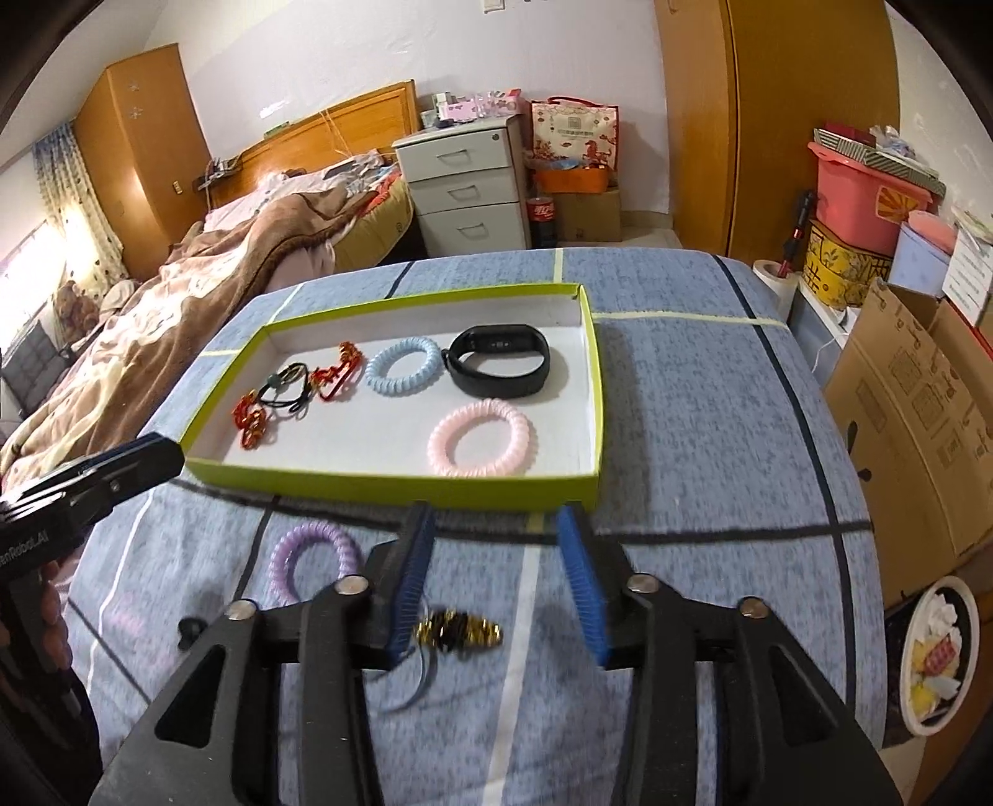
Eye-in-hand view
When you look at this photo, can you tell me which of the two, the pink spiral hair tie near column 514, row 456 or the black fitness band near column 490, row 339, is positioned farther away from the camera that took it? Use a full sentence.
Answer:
Of the two, the pink spiral hair tie near column 514, row 456 and the black fitness band near column 490, row 339, the farther is the black fitness band.
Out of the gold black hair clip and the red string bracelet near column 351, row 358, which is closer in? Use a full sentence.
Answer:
From the camera's viewpoint, the closer of the gold black hair clip and the red string bracelet near column 351, row 358 is the gold black hair clip.
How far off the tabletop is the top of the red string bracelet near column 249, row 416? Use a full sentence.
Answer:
Measured up from the tabletop, the highest point of the red string bracelet near column 249, row 416 is at 2.5 cm.
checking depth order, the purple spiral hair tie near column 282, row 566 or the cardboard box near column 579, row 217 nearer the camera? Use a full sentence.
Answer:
Out of the purple spiral hair tie near column 282, row 566 and the cardboard box near column 579, row 217, closest to the camera is the purple spiral hair tie.
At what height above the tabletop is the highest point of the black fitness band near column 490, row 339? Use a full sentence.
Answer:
Measured up from the tabletop, the highest point of the black fitness band near column 490, row 339 is at 1.6 cm.
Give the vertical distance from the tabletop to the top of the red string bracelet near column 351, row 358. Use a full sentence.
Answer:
Measured up from the tabletop, the highest point of the red string bracelet near column 351, row 358 is at 1.6 cm.
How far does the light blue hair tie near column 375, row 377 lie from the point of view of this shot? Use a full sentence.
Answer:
The distance from the camera to the light blue hair tie near column 375, row 377 is 24.1 cm.
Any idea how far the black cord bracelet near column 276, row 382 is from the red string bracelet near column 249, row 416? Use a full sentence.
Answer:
The Euclidean distance from the black cord bracelet near column 276, row 382 to the red string bracelet near column 249, row 416 measures 4.1 cm.
